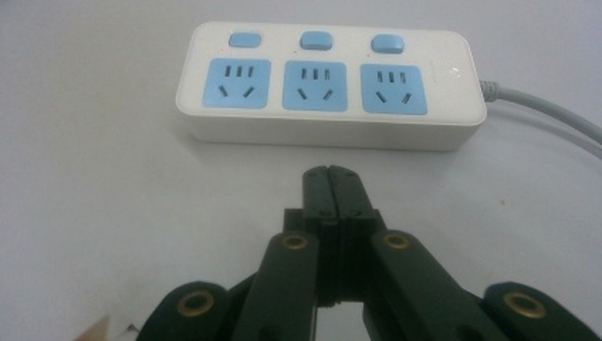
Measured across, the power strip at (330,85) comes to 0.07 meters.
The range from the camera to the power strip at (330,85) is 0.17 meters.
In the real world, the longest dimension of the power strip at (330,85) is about 0.16 meters.
